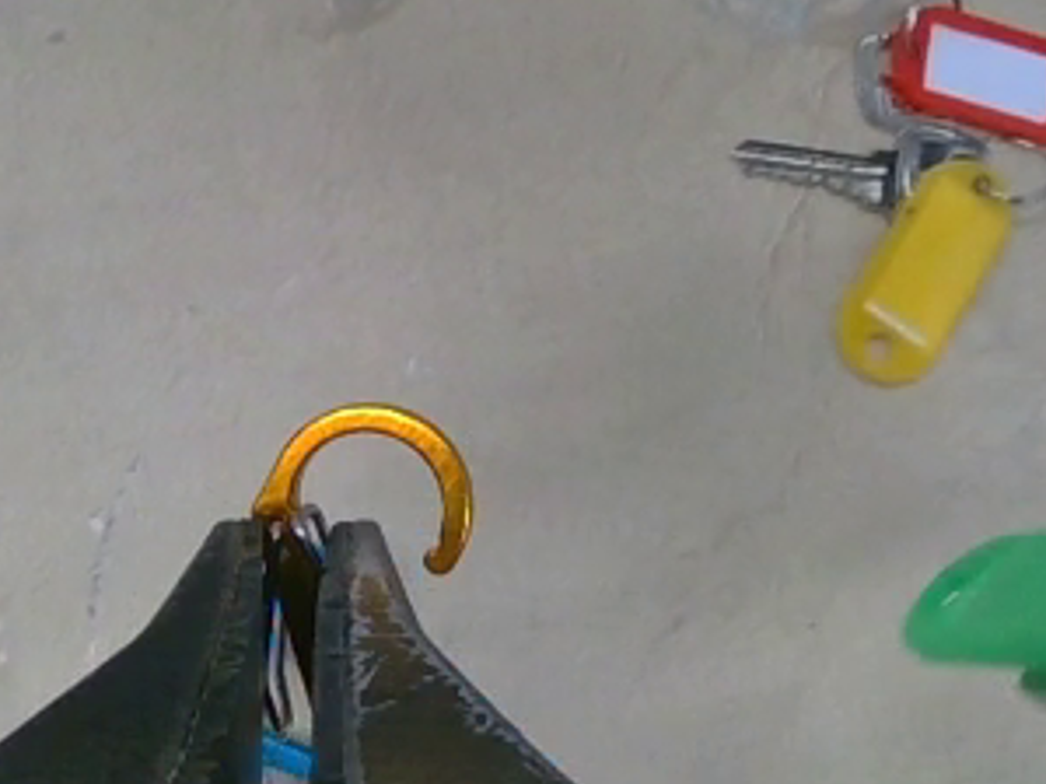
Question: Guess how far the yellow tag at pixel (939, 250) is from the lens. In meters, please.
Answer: ~0.269 m

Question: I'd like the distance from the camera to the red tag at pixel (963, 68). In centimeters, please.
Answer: ~27.6 cm

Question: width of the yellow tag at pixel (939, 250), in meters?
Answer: ~0.022 m

